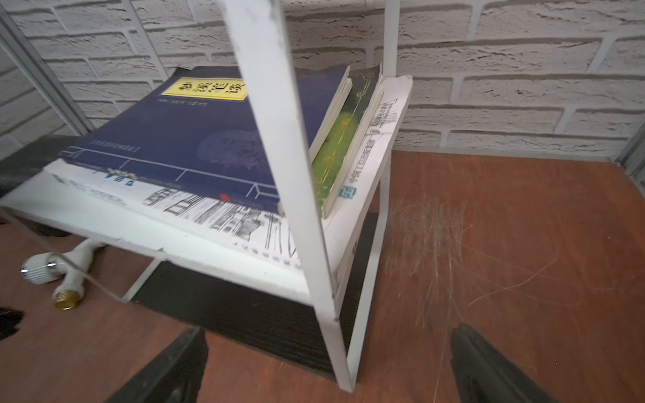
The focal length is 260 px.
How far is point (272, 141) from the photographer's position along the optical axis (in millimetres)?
80

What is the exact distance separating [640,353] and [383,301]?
0.773 feet

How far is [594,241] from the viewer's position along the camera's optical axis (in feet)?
1.006

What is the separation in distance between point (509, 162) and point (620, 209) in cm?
14.0

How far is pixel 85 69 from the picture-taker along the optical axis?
0.569 metres

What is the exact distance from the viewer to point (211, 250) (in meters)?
0.150

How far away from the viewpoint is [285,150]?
0.080 meters

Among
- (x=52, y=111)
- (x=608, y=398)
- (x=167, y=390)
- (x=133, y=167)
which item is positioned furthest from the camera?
(x=52, y=111)

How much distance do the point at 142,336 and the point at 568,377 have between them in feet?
1.474

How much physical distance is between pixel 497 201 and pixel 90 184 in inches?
17.88

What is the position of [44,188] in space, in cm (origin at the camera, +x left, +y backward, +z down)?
(21.5, -20.9, -1.0)

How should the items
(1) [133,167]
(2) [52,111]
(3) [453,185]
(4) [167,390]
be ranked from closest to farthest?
(4) [167,390]
(1) [133,167]
(3) [453,185]
(2) [52,111]

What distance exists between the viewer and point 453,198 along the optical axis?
15.08 inches

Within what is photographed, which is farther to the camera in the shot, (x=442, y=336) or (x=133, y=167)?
(x=442, y=336)

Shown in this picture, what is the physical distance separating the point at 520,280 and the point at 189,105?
38.1 cm

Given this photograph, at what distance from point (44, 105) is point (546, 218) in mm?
1000

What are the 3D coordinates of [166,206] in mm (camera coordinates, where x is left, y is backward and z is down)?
(97, -167, 3)

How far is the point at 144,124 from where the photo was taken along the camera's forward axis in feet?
0.682

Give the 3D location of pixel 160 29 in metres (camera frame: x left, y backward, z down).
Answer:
(0.289, -0.470, -0.288)

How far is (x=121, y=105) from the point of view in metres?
0.618

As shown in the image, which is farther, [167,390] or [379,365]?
[379,365]

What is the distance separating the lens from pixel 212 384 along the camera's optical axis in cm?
27.6
